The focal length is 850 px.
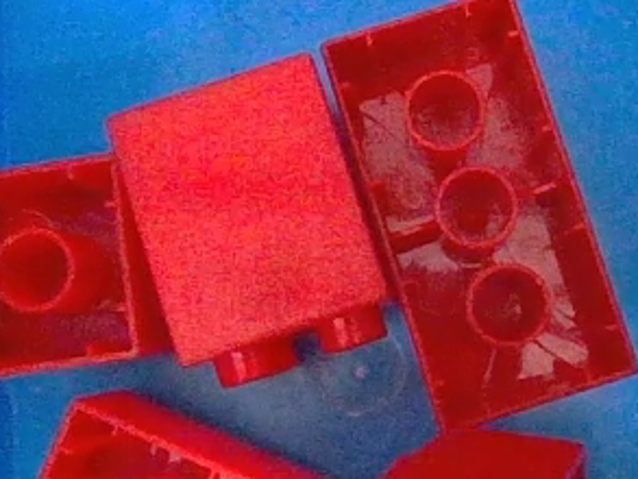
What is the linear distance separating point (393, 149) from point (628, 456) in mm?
67

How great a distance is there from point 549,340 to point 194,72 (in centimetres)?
7.9

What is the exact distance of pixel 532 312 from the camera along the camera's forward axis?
0.436ft

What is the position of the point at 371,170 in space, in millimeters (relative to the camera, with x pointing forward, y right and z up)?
(141, 9, 11)

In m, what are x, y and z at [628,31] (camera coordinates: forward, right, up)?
(0.149, 0.056, 0.038)

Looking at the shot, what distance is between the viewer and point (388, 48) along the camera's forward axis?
0.455ft

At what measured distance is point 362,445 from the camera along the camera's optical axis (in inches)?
5.87

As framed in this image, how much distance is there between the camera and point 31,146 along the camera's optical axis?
0.162 m

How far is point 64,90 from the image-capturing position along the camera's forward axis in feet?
0.530

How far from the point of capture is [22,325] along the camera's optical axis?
5.78 inches

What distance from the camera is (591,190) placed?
0.147 metres

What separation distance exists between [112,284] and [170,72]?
0.041m

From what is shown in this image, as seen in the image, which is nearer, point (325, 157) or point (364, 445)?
point (325, 157)

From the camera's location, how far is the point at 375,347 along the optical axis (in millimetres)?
149

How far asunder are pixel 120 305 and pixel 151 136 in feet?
0.111

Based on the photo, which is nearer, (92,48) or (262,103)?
(262,103)

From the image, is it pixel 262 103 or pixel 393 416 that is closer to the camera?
pixel 262 103

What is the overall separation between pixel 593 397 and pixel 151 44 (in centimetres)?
10.2

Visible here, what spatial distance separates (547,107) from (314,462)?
0.239 feet

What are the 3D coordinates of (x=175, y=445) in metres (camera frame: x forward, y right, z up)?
(0.133, -0.022, -0.031)

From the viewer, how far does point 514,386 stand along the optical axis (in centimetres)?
13.4
